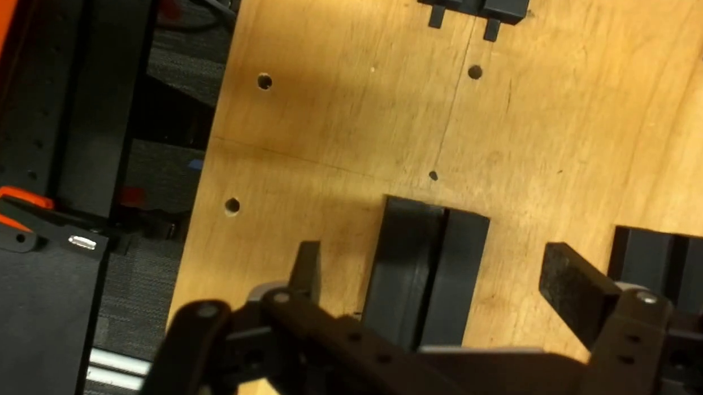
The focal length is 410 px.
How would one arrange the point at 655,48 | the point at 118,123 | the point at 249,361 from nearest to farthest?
the point at 249,361, the point at 655,48, the point at 118,123

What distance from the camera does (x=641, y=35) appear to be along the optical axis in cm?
26.0

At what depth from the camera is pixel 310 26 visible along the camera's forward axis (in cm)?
25.8

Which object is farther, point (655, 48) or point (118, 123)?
point (118, 123)

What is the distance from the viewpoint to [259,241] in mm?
267

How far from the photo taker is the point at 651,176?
266 mm

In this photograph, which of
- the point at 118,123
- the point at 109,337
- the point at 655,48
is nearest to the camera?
the point at 655,48

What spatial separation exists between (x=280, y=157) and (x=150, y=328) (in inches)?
46.99

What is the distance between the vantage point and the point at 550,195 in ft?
0.874

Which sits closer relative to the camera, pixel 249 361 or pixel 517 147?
pixel 249 361

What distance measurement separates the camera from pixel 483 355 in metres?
0.093

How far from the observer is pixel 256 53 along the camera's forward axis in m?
0.259

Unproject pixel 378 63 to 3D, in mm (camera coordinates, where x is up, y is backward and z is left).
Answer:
(84, -260, -17)

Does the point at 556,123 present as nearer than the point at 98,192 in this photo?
Yes

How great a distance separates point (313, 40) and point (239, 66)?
0.159 feet

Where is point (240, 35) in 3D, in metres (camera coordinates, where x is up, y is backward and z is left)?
(0.100, -0.258, 0.069)

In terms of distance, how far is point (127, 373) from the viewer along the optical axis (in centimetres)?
124.8

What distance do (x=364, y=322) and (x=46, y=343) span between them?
0.289 metres

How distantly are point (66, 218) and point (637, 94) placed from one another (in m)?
0.417

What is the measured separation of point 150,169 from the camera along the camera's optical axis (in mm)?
1140

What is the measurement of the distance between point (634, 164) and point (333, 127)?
195mm

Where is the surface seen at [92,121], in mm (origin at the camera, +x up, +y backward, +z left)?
(63, -343, 213)

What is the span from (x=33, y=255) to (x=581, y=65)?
442mm
